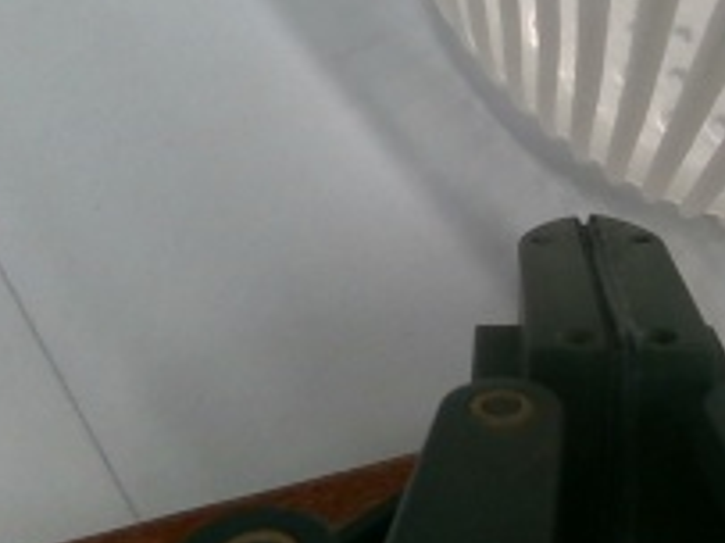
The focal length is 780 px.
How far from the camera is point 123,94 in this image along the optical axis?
0.161 meters

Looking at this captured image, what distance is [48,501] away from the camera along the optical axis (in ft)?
0.498

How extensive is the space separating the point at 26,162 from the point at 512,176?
0.094 meters

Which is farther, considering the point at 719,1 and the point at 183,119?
the point at 183,119

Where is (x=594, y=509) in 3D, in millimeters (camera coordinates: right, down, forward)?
(23, 24, 75)

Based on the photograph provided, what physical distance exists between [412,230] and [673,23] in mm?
79

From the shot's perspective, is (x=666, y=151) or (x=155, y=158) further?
(x=155, y=158)

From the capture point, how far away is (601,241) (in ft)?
0.316

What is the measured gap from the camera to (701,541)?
0.226ft

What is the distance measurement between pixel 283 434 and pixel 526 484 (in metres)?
0.087

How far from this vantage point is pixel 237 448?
5.68 inches

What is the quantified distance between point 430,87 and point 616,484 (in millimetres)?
90

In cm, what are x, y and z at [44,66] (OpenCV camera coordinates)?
(-6.1, -4.1, 16.6)

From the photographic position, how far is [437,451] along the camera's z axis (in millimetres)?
66

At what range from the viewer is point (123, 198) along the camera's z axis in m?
0.157

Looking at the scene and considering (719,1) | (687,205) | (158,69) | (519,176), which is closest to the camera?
(719,1)

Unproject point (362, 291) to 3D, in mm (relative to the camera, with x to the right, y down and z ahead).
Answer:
(1, 3, 142)

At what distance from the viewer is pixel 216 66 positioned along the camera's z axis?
0.514 feet

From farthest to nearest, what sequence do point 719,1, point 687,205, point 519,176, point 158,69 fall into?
point 158,69
point 519,176
point 687,205
point 719,1

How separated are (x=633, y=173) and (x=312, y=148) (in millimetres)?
68

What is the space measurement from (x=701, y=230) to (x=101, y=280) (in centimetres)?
11.0

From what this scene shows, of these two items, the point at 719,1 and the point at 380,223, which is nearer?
the point at 719,1

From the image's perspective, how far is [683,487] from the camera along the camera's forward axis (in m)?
0.073
